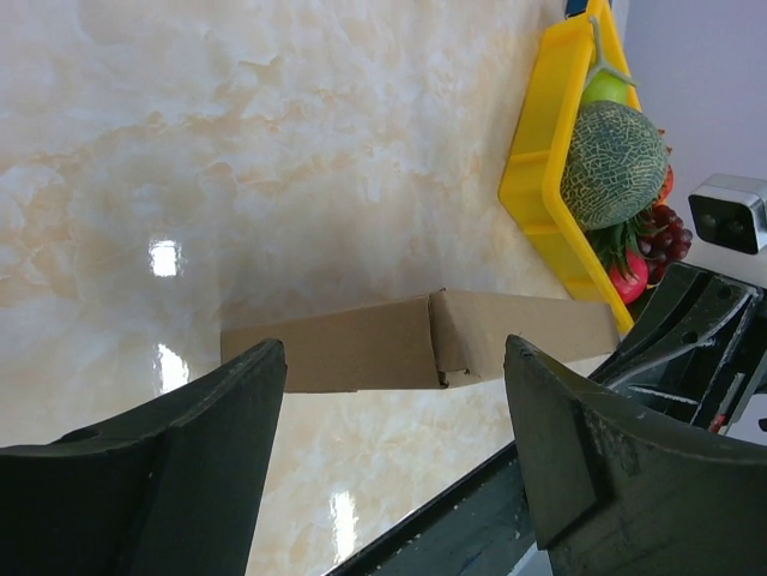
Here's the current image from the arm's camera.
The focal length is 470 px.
[request] Given the gripper's current pointing direction, how far ahead of the fingertips is the cardboard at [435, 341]? Answer in cm.
[reply] 0.8 cm.
[request] Distance from the end of the fingers to the melon, please. Answer in cm.
[reply] 33.8 cm.
[request] hmm, the cardboard... left of my hand or right?
[reply] Right.
